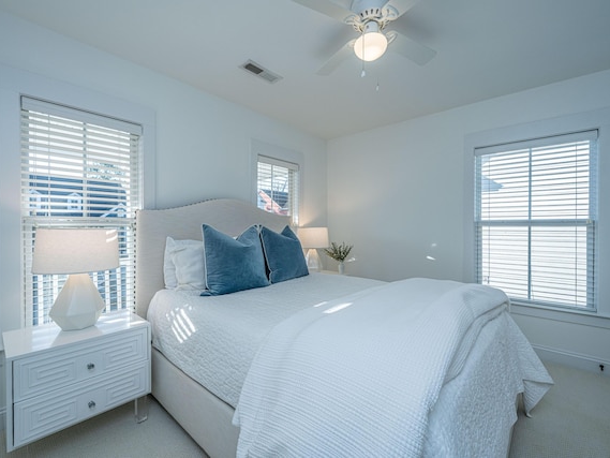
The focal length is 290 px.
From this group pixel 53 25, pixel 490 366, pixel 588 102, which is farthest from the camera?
pixel 588 102

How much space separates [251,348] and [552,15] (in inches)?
106

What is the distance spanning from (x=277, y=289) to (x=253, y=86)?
1933mm

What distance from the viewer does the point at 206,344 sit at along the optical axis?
1.52 metres

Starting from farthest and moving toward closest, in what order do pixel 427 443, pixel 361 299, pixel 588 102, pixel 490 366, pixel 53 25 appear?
pixel 588 102 > pixel 53 25 > pixel 361 299 > pixel 490 366 > pixel 427 443

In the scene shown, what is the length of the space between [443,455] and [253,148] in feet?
10.3

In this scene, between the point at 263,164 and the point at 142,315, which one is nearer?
the point at 142,315

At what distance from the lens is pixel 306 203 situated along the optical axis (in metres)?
4.08

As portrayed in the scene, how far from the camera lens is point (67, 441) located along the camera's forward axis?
167 centimetres

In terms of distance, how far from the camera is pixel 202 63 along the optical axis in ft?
7.81

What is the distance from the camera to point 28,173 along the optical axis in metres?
1.89

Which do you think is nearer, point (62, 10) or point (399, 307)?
point (399, 307)

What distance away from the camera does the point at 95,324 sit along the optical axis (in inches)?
72.0

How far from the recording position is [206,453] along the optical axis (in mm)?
1563

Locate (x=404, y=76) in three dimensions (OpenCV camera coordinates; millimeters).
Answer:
(885, -1355, 2559)

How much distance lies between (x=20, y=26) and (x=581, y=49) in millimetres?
3967

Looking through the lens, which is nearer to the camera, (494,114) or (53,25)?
(53,25)

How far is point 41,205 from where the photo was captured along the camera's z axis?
1932mm

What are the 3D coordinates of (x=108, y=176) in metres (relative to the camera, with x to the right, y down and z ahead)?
(-1.54, -0.41, 2.23)

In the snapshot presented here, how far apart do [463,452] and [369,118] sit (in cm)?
339

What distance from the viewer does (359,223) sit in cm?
410

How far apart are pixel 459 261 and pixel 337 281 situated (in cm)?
164

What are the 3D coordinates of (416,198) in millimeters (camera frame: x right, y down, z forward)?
(1380, -372, 3566)
